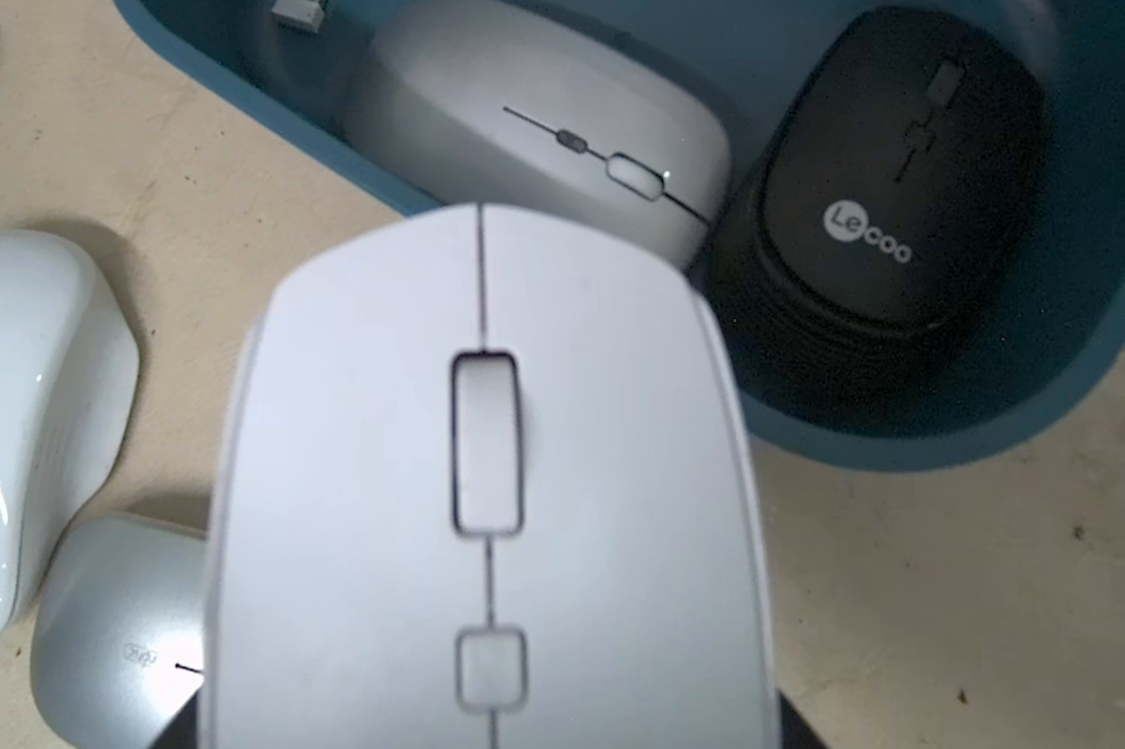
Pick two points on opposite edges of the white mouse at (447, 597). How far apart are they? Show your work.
Physical size: about 5.2 cm
Edges: (207, 597), (766, 597)
Apparent size = 766 - 207 = 559 px
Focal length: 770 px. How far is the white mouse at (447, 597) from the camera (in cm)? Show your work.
Distance = focal length * physical size / apparent size = 770 * 5.2 / 559 = 7.2 cm
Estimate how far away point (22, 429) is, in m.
0.21
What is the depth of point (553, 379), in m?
0.08
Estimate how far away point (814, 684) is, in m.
0.19
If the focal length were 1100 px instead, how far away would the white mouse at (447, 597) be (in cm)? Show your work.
Distance = focal length * physical size / apparent size = 1100 * 5.2 / 559 = 10.2 cm
